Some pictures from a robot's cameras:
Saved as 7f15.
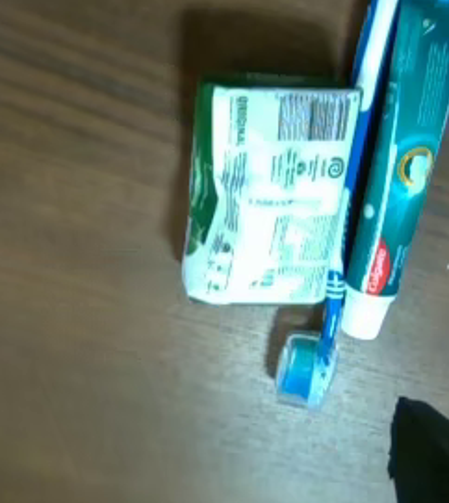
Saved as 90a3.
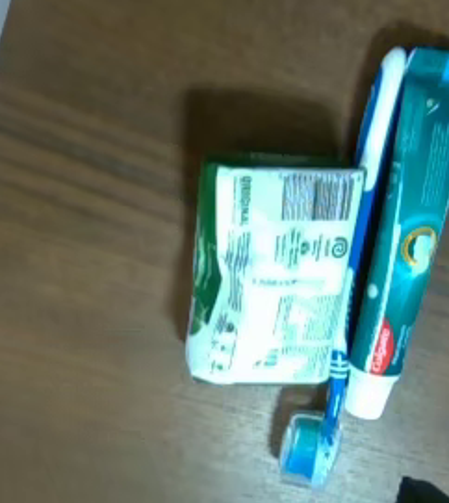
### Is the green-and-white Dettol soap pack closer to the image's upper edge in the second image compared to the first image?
no

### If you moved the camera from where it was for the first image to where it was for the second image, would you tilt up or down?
up

